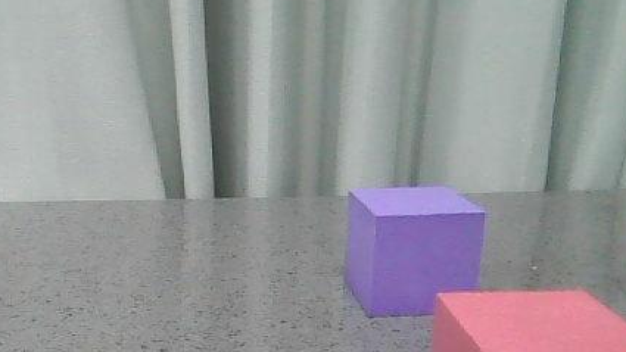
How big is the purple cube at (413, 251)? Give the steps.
Actual span ~ 7.9 cm
Endpoints: (346, 251), (480, 251)
Apparent span = 480 - 346 = 134 px
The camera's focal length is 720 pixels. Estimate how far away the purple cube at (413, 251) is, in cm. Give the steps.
Depth = focal length * actual span / apparent span = 720 * 7.9 / 134 = 42.4 cm
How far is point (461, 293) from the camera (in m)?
0.29
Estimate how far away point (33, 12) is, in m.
0.60
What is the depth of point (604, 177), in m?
0.68
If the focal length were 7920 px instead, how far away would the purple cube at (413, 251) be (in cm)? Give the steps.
Depth = focal length * actual span / apparent span = 7920 * 7.9 / 134 = 466.9 cm
